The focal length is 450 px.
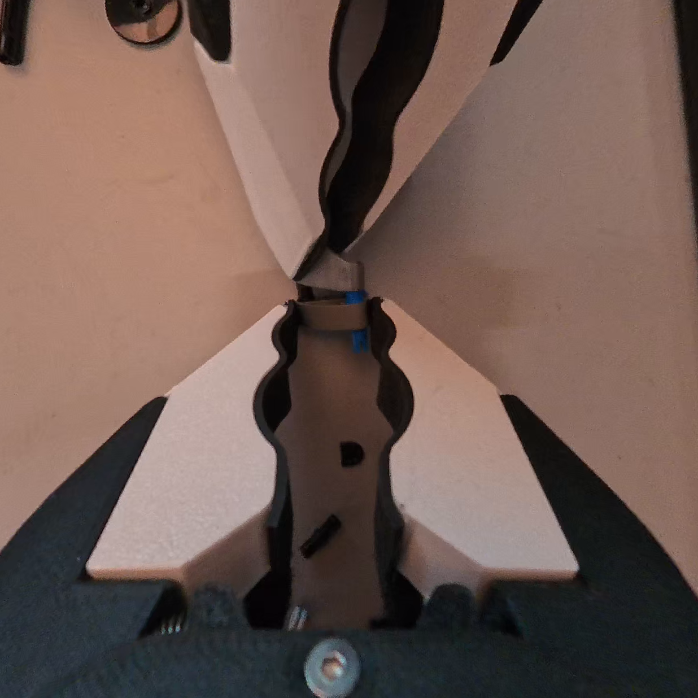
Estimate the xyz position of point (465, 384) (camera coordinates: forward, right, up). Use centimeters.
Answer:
(9.8, 2.5, -0.8)

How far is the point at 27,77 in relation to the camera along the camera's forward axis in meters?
0.149

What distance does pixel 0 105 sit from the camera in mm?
149

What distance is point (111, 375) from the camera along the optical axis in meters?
0.152

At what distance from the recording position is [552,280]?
6.36 inches

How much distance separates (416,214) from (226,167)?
0.067 m

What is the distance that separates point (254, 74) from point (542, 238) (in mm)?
119

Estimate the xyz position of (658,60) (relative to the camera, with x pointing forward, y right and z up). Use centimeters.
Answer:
(16.3, 10.9, 10.1)

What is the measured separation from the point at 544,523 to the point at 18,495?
6.46 inches

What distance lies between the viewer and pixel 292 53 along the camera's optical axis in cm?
7.8

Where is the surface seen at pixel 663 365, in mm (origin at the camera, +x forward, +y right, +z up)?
(164, 111, -5)

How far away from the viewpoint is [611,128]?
163 mm

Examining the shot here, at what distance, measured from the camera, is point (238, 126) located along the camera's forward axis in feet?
0.286

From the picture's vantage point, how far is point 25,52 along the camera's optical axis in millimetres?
149

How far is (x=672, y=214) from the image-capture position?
16.4 centimetres

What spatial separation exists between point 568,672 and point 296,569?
0.122 metres

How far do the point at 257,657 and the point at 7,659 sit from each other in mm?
30
